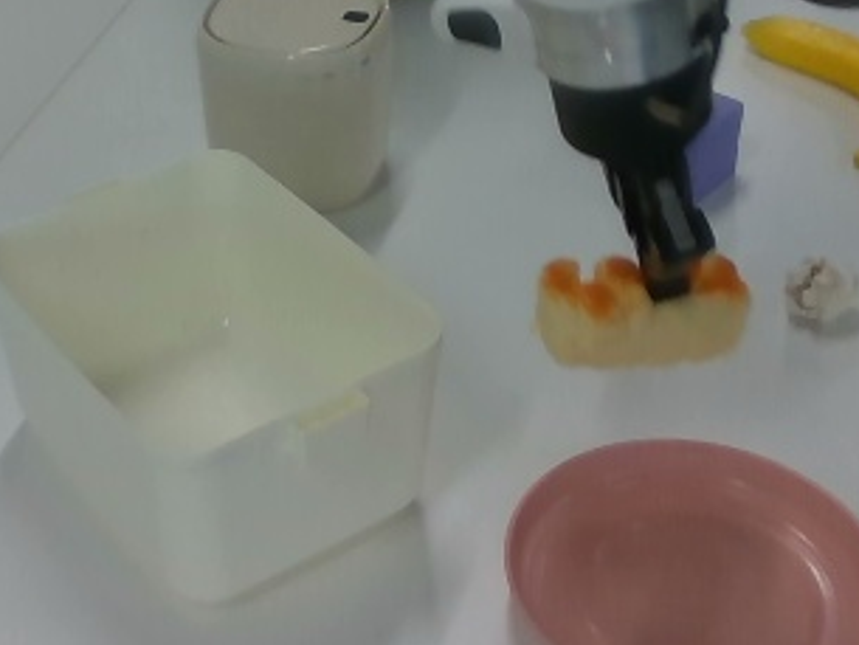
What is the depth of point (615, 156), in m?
0.818
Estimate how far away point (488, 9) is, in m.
0.802
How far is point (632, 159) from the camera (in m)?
0.816
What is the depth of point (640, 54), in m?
0.764
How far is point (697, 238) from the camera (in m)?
0.825
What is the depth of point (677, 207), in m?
0.830
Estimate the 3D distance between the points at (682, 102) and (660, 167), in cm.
3.6
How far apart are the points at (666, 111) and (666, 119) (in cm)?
0.5
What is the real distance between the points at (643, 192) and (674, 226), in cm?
2.2
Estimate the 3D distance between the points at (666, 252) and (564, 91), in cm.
9.3
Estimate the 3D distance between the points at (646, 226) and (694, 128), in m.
0.077
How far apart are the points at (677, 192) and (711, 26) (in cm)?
9.6
